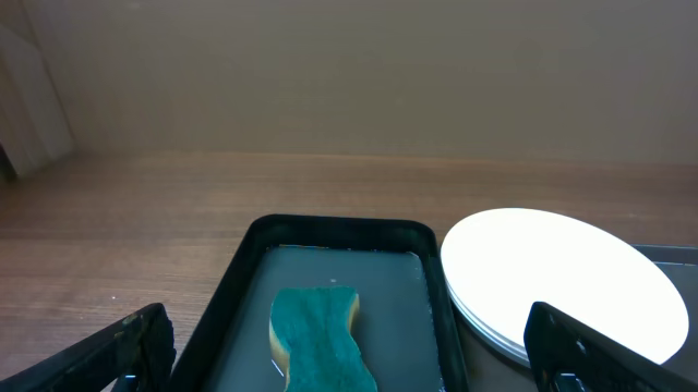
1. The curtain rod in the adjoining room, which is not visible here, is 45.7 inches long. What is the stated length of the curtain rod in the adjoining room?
The curtain rod is stated to be 45.7 inches long.
2. depth from camera for the sponge @ (322, 338)
(in cm) Leave out the unit.
25.1
3. depth from camera for the plates @ (556, 277)
(in cm) Leave out the unit.
33.0
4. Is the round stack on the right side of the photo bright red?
No, the round stack on the right is white.
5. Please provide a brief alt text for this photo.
Robot gripper above kitchen items on a wooden surface
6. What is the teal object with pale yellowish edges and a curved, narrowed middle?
It appears to be a cleaning sponge.
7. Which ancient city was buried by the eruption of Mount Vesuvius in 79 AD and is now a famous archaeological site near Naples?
Pompeii
